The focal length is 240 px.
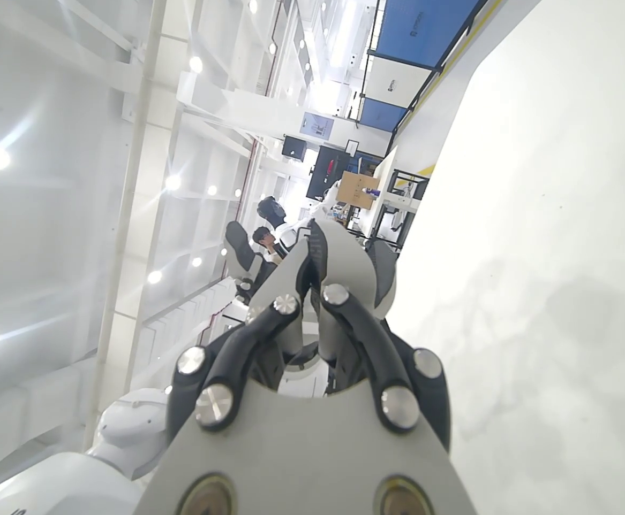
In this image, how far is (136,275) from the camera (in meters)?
3.191

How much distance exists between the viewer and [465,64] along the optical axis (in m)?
2.407

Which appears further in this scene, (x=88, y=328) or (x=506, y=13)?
(x=88, y=328)

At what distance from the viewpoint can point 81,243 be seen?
9.591 ft

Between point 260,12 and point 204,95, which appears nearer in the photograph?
point 204,95

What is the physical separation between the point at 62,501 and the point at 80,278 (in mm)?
3650

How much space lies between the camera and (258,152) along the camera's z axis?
4.776 meters

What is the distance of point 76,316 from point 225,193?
105.75 inches

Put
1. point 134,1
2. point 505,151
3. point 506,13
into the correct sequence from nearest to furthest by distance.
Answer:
point 505,151 → point 506,13 → point 134,1

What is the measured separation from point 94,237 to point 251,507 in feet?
12.908

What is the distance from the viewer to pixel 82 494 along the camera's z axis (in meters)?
0.349

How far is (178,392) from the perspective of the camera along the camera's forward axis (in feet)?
0.233

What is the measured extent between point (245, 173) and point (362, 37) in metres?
3.700

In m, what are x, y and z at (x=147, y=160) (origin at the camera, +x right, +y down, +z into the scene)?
(-1.924, -1.164, 2.852)

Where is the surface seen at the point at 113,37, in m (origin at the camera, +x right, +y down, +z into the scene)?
(-2.065, -2.318, 2.428)

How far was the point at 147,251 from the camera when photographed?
3.120 m

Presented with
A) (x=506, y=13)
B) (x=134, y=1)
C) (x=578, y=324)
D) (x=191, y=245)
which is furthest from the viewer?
(x=191, y=245)

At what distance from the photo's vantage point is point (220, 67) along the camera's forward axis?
11.150 feet

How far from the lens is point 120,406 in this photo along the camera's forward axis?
0.498 meters

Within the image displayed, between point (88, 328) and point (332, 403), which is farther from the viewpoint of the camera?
point (88, 328)

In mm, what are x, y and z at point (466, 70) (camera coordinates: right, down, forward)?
(1700, -2058, 2313)

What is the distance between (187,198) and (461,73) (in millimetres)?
4132

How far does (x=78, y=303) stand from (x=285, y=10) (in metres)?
5.528
